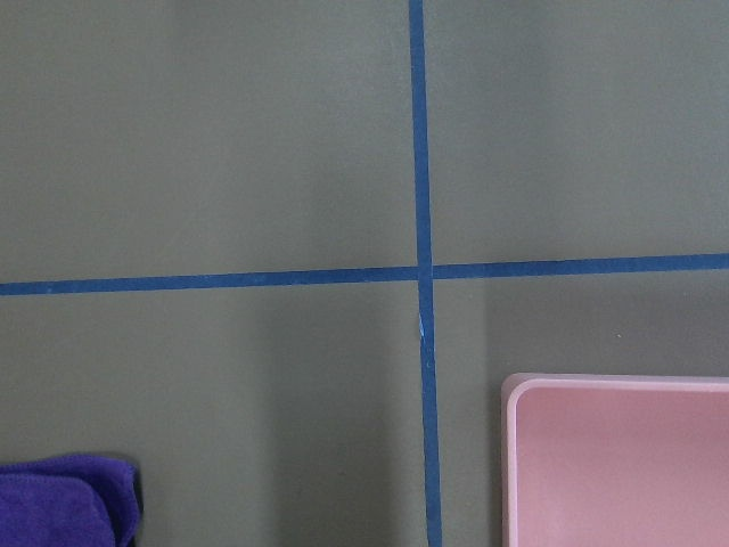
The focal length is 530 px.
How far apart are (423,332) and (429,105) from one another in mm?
163

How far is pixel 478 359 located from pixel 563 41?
230mm

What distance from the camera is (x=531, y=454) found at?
0.35 m

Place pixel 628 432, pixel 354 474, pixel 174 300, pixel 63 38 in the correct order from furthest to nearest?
pixel 63 38, pixel 174 300, pixel 354 474, pixel 628 432

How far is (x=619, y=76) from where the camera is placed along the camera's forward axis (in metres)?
0.36

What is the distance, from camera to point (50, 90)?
421 mm

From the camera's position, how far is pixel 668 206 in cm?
35.3

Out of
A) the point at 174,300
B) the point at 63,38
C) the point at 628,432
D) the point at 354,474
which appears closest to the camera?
the point at 628,432

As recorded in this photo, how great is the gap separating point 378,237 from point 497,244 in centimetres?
8.3

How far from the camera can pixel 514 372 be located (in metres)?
0.36

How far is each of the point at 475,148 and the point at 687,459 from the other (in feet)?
0.81

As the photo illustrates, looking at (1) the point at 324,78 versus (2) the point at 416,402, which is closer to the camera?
(2) the point at 416,402

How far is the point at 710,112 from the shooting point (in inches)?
13.90

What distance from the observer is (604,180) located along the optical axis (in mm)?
360

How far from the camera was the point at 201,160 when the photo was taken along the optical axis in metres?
0.40

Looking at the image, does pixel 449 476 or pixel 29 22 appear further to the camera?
pixel 29 22

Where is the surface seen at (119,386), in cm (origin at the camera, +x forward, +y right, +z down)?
(39.8, -18.7, 8.7)

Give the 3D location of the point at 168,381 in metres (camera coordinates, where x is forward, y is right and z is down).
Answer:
(0.393, -0.148, 0.082)

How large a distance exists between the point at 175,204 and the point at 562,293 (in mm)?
289

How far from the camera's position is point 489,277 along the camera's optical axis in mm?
366

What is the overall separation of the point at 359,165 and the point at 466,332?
14.2 cm

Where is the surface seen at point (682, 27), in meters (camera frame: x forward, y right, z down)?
(0.359, 0.217, -0.167)

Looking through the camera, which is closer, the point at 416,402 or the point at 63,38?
the point at 416,402
